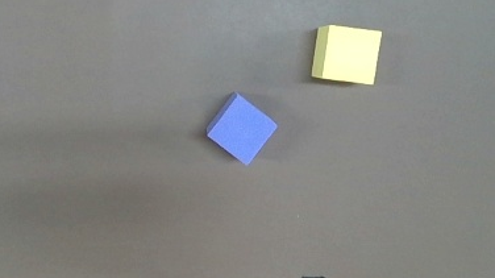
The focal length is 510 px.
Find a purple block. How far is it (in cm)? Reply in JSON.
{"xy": [241, 127], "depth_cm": 59.5}
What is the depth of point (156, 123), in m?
0.659
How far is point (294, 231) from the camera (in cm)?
66.6
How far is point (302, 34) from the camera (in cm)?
64.0
